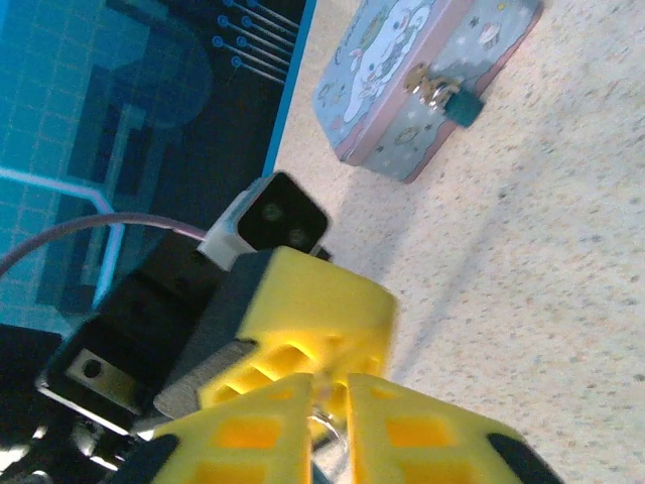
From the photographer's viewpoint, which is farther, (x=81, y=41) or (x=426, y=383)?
(x=81, y=41)

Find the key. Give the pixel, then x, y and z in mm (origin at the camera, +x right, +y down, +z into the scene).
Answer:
[325,415], at (0, 50, 116)

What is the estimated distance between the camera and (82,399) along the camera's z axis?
12.6cm

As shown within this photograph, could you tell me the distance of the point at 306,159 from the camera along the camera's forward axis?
0.570 metres

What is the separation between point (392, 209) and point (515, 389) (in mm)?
194

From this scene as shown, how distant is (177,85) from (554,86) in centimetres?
59.2

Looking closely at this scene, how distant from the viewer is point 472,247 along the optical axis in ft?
0.956

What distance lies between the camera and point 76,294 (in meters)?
0.624

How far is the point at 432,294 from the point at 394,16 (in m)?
0.222

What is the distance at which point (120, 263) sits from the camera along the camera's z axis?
2.138ft

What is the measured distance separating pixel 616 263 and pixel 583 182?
53 millimetres

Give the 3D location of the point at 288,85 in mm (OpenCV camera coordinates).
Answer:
(-66, -300, 734)

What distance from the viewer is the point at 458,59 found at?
11.37 inches

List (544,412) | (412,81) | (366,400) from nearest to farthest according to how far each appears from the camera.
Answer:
1. (366,400)
2. (544,412)
3. (412,81)

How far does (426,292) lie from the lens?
0.321m

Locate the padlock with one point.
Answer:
(436,88)

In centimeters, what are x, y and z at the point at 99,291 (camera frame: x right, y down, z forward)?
(-36.8, 7.5, 64.2)

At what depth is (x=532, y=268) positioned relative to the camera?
249 mm

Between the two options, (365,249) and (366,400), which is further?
(365,249)
